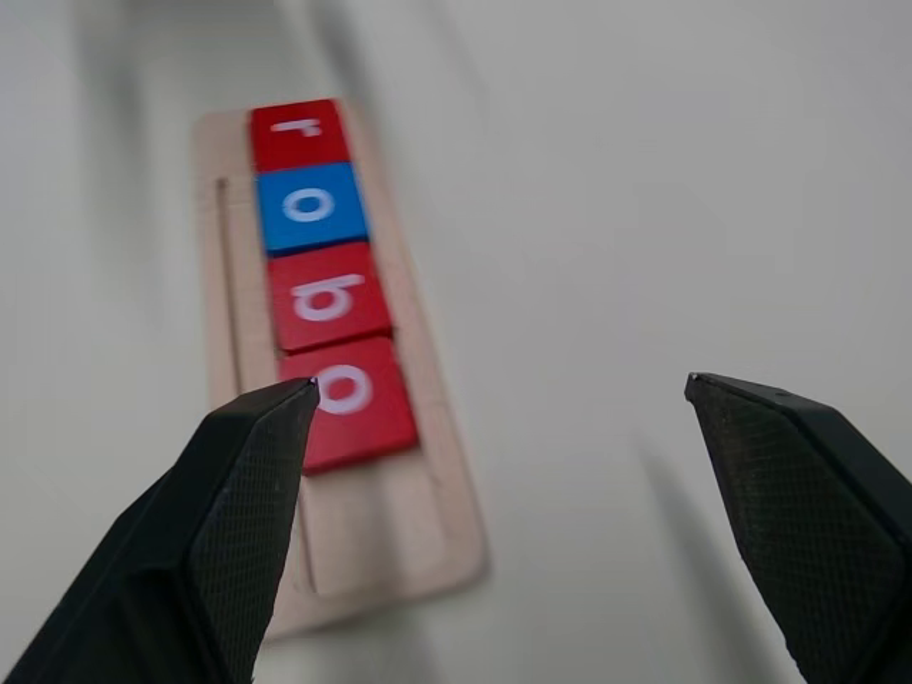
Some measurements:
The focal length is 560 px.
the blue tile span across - 30mm.
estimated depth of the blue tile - 173mm.
